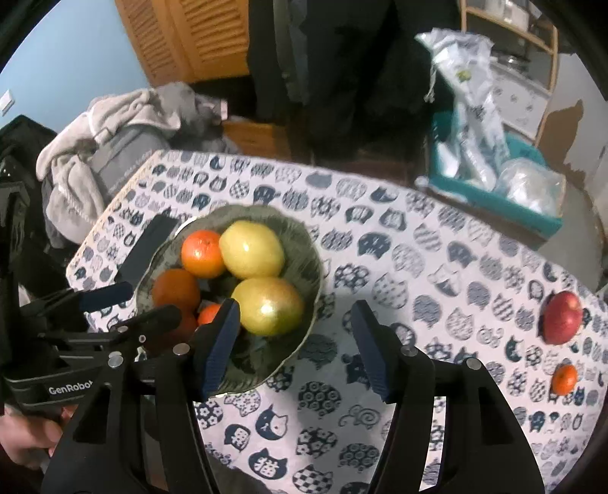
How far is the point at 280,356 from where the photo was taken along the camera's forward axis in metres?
0.197

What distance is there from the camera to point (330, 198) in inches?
12.88

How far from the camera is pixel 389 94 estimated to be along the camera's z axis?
1.392 feet

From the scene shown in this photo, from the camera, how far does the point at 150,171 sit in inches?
18.28

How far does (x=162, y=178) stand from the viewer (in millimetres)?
451

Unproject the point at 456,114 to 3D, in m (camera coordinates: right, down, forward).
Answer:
(0.314, -0.254, 0.320)

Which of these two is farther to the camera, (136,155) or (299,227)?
(136,155)

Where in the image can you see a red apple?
(563, 317)

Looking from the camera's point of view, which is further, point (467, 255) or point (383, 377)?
point (467, 255)

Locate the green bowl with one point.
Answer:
[304,243]

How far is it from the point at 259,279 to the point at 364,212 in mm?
162

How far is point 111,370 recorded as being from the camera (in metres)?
0.055

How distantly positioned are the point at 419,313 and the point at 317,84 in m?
0.454

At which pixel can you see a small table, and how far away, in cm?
(437, 274), 24.0 cm

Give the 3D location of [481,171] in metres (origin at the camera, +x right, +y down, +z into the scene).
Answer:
(0.379, -0.151, 0.343)

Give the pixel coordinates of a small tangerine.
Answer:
(565,379)

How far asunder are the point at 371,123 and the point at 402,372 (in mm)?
599

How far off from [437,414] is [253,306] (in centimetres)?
23.2

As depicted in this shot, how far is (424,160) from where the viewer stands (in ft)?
1.392

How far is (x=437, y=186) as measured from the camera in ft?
1.201
